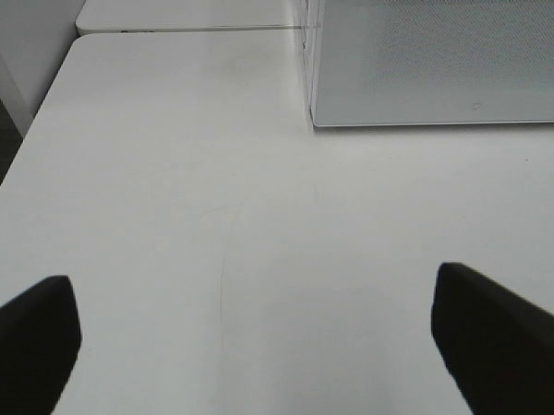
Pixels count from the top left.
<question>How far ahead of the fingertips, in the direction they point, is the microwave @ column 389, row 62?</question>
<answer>roughly 38.6 cm</answer>
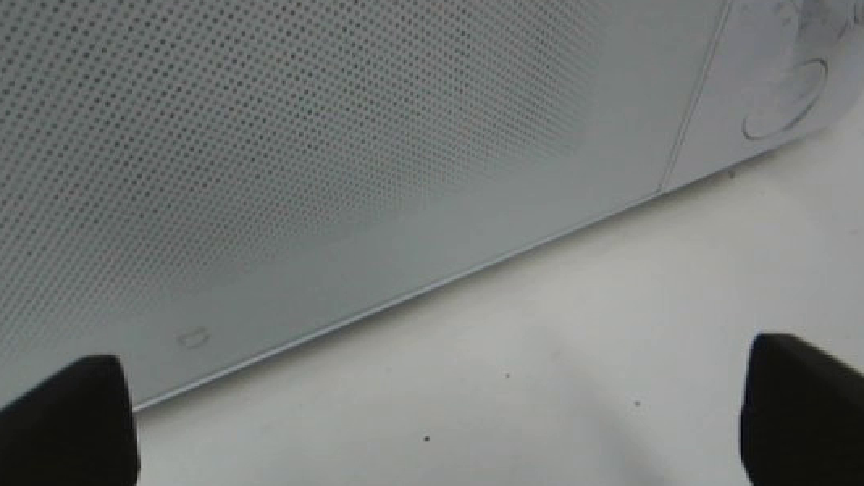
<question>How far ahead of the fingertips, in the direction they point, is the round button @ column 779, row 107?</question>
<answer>roughly 18.6 cm</answer>
